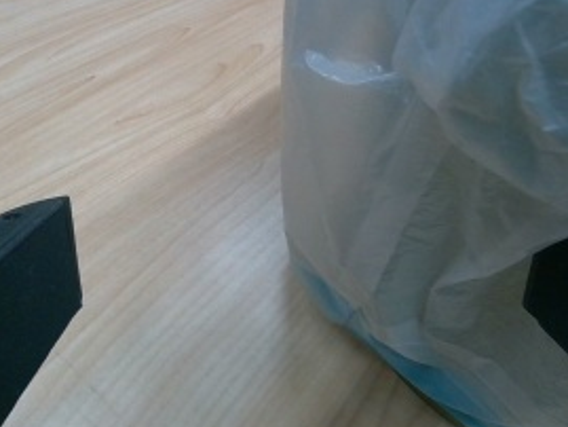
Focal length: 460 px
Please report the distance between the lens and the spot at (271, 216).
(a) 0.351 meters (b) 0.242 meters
(b)

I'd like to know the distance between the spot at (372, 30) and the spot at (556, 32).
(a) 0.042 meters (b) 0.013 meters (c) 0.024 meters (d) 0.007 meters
(a)

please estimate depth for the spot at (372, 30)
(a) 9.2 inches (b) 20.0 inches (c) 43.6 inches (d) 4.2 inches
(d)

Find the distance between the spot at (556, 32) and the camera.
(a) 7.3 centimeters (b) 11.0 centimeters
(a)

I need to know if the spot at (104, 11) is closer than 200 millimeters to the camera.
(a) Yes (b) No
(b)

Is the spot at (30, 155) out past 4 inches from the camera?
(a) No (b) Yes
(b)

